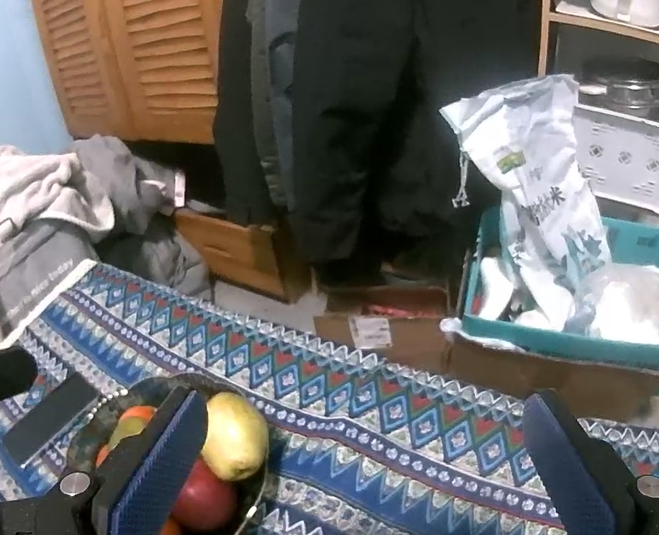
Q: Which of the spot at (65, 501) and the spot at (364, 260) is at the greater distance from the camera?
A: The spot at (364, 260)
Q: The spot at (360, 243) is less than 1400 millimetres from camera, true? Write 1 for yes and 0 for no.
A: 1
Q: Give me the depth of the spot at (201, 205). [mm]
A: Approx. 1140 millimetres
